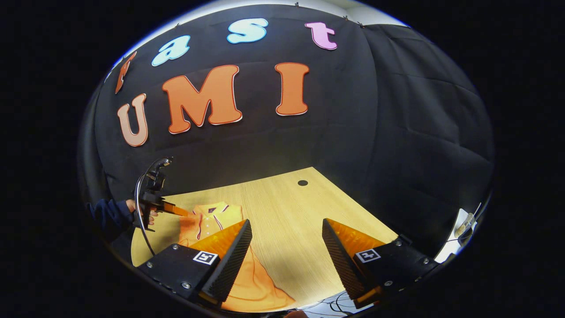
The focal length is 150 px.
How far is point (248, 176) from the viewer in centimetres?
77.2

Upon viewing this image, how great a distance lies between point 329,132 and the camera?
78.8cm

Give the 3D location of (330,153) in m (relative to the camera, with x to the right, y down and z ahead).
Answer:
(0.304, -0.066, 0.871)

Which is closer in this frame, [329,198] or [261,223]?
[261,223]

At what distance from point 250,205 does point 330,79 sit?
0.834 meters

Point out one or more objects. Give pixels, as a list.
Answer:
- dark sleeve (106, 214)

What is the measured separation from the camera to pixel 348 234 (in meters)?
0.101

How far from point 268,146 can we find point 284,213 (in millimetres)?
384

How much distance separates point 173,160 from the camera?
1.917 feet

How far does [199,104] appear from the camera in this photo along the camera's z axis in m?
0.499

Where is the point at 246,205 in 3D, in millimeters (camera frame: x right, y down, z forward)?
(-166, 216, 587)

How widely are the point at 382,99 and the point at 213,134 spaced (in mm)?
935

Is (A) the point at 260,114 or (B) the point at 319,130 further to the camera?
(B) the point at 319,130

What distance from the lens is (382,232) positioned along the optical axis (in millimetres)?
327

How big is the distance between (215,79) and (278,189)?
664 mm

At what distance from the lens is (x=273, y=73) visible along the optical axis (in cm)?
53.2

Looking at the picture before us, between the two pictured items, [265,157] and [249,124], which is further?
[265,157]

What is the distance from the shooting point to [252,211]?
1.793 ft
